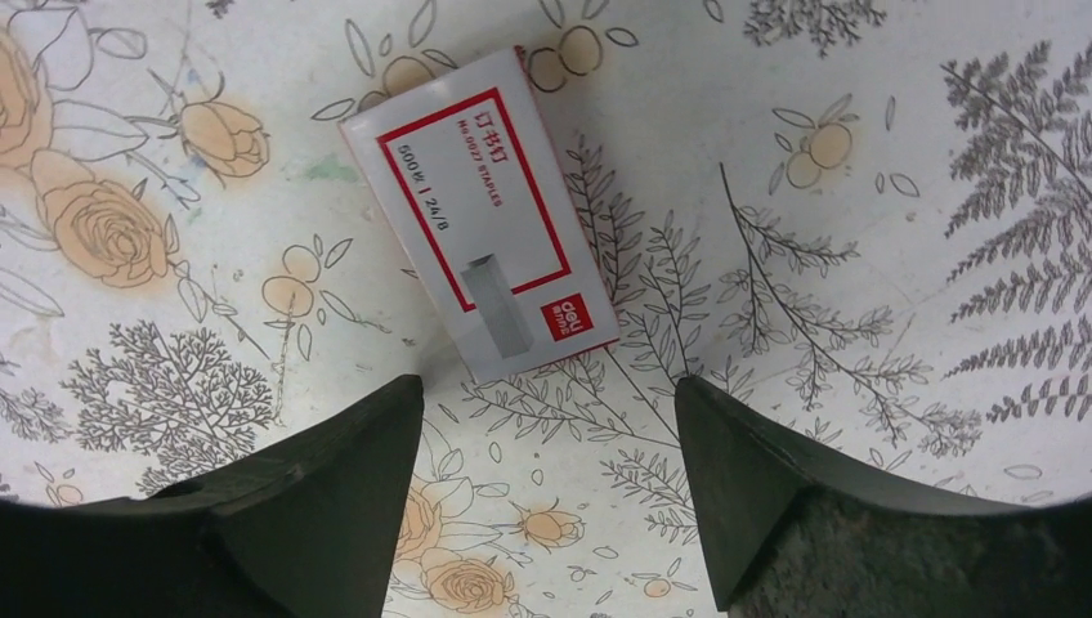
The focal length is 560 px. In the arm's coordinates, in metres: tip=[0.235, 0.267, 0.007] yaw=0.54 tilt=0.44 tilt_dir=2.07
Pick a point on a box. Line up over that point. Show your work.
Box: at (452, 151)
Going straight down, the gripper lands at: (548, 377)
Gap right in the picture ≈ -0.019 m
Gap up in the picture ≈ 0.062 m
Picture right, in the arm's axes = (cos(yaw), sin(yaw)) = (cos(0.54), sin(0.54)) = (0.858, 0.514)
Picture up, in the arm's axes = (-sin(yaw), cos(yaw)) = (-0.514, 0.858)
Move = gap right · picture right + gap up · picture up = -0.019 · (0.858, 0.514) + 0.062 · (-0.514, 0.858) = (-0.048, 0.043) m
New position = tip + move = (0.235, 0.267) + (-0.048, 0.043) = (0.187, 0.310) m
Length of the move = √((-0.048)² + 0.043²) = 0.064 m
Lined up before moving (within 0.02 m)? 0.064 ≥ 0.02, so no
